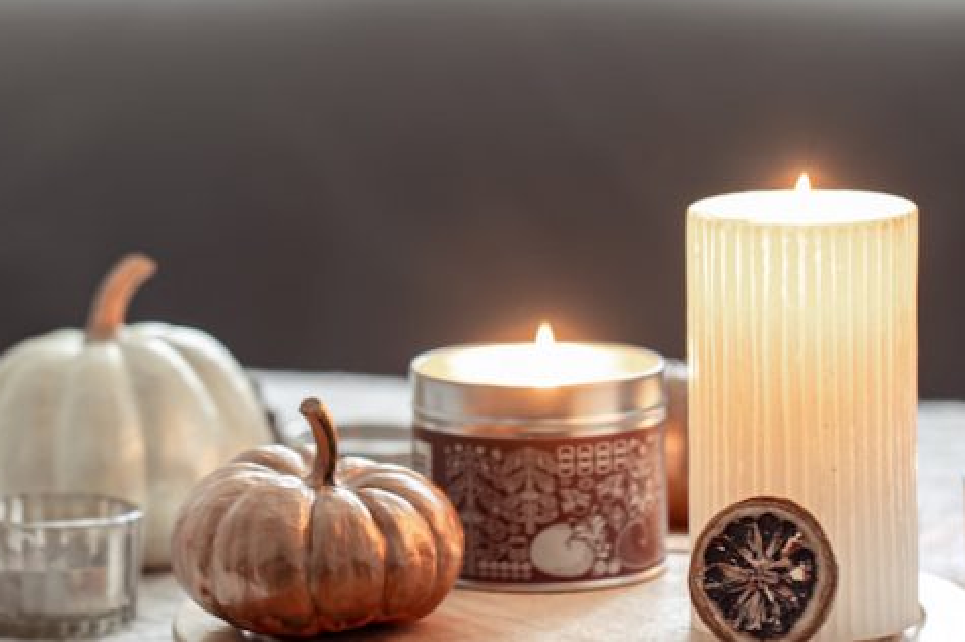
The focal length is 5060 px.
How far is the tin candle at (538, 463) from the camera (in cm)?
155.2
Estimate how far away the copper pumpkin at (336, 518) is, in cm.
150.0
